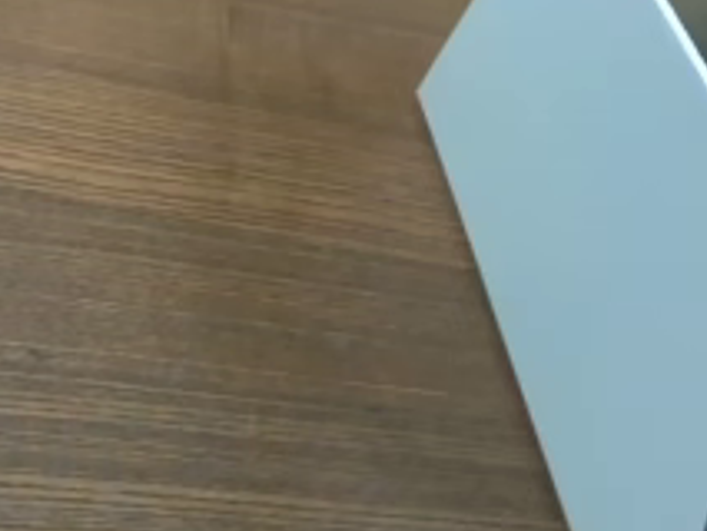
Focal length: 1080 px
Prompt: How far into the scene is the surface at <705, 419>, counting from the camera (m)?
Response: ~0.25 m

Prompt: I'm trying to tell which is farther from the camera, the surface at <393, 194> or the surface at <662, 233>.
Response: the surface at <393, 194>

Prompt: what is distance between the surface at <234, 107> and the surface at <705, 419>
Use m.
Response: ~0.17 m

Prompt: What distance is the surface at <492, 91> from the camera at (m)?
Response: ~0.34 m

Prompt: the depth at the surface at <642, 18> (m)?
Response: ~0.27 m

Prompt: How far do you reckon the surface at <565, 326> is from the surface at <642, 18> (m)?
Response: ~0.08 m

